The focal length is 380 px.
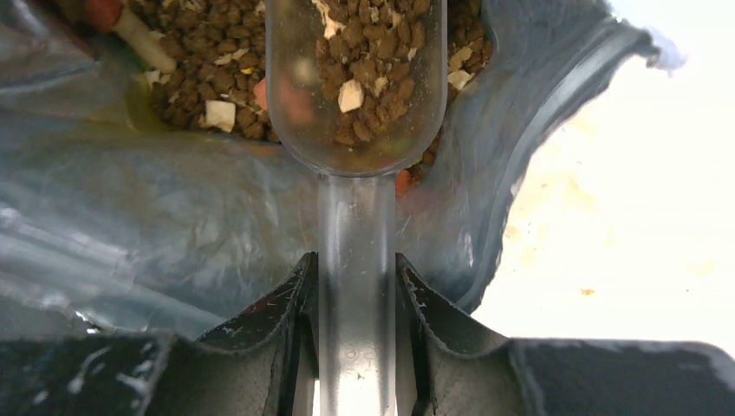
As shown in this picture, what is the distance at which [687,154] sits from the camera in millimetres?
221

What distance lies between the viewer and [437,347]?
64mm

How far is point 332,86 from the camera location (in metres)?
0.11

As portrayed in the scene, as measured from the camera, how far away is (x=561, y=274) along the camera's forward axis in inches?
8.99

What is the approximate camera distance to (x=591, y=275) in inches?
8.92

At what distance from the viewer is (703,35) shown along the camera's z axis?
221mm

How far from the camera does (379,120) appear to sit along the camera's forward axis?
115 millimetres

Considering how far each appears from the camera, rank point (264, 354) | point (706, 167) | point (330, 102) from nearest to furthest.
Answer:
1. point (264, 354)
2. point (330, 102)
3. point (706, 167)

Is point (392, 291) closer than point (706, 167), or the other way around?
point (392, 291)

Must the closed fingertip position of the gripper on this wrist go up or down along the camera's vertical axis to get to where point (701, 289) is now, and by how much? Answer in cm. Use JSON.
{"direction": "down", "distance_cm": 2.6}

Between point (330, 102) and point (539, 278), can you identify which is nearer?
point (330, 102)

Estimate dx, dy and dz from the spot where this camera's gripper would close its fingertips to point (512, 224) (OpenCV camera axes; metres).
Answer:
(0.094, -0.012, 0.083)

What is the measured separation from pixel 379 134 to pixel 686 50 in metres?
0.23

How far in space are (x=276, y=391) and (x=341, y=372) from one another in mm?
56

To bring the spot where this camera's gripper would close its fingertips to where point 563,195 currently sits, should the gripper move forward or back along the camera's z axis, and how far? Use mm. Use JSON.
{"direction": "forward", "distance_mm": 80}

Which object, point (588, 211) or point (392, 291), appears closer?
point (392, 291)

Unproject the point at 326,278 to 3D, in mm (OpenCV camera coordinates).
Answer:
(-13, 21, 117)

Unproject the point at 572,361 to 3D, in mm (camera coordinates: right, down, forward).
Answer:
(18, 13, 33)

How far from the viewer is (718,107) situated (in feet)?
0.72

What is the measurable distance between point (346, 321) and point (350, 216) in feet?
0.11

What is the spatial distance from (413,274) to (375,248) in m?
0.01

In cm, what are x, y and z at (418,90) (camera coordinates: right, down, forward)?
(1.6, -3.8, 11.9)

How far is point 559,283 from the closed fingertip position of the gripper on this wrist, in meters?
0.15

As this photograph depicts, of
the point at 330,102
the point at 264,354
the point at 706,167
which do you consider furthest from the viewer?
the point at 706,167

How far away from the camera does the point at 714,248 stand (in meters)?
0.22

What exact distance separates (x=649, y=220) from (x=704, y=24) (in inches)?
4.73

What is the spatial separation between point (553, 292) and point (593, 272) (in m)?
0.03
